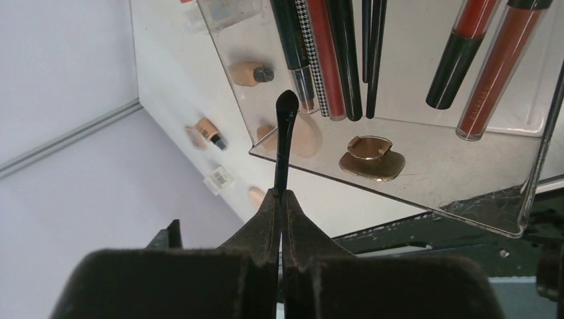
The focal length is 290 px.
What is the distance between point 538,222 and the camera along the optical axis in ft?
1.034

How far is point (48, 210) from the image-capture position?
827mm

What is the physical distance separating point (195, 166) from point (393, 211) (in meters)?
0.721

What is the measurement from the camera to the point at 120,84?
35.38 inches

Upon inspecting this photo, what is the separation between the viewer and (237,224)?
1.035 metres

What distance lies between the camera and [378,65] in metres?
0.171

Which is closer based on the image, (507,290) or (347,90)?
(347,90)

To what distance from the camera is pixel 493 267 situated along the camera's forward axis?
383mm

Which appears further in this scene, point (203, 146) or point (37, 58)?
point (203, 146)

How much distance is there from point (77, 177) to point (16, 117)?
239mm

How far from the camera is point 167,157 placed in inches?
40.32

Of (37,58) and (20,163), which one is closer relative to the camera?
(37,58)

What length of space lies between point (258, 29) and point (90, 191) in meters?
0.787

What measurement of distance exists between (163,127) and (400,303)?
104.8 centimetres

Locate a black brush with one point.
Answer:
[284,133]

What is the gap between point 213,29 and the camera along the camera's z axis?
0.365 metres

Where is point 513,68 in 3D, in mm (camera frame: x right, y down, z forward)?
(102, -41, 126)

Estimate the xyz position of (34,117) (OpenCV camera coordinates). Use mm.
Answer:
(-663, -113, 752)

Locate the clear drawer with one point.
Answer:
[453, 173]
